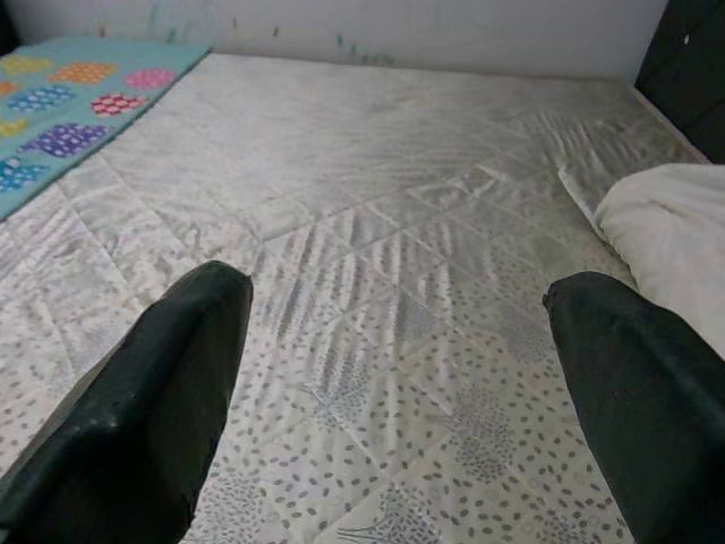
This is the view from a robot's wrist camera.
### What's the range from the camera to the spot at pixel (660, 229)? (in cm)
60.9

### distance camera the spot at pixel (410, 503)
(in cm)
42.7

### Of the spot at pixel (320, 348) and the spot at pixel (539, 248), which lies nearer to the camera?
spot at pixel (320, 348)

